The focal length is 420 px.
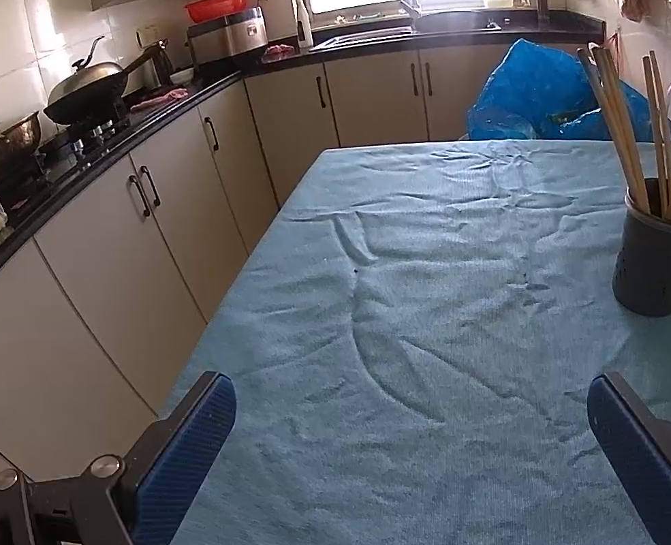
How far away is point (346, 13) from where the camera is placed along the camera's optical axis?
1887mm

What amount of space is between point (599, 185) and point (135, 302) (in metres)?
1.105

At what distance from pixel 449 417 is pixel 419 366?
5.2cm

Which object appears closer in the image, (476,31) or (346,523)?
(346,523)

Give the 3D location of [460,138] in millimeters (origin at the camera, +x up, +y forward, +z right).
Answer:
(530, 1539, 481)

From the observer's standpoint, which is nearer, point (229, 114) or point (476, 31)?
point (476, 31)

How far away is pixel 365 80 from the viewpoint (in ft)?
4.859

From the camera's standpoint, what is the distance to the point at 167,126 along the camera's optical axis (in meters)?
1.173

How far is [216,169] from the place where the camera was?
1.459 metres

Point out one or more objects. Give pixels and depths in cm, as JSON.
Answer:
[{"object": "wok", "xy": [86, 88], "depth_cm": 102.4}, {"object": "holder", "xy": [659, 257], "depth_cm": 25.4}, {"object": "blue bag", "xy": [545, 98], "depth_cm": 78.6}, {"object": "cloth", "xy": [416, 330], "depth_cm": 34.7}]

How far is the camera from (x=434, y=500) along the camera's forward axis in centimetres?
22.8

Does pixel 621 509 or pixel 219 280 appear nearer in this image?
pixel 621 509

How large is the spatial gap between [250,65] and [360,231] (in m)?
1.400

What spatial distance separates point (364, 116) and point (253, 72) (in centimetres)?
50.1

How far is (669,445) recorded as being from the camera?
6.1cm

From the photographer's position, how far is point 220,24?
1.409m

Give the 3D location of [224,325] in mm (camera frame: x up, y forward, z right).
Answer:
(-52, 401, -110)

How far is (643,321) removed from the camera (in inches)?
11.27
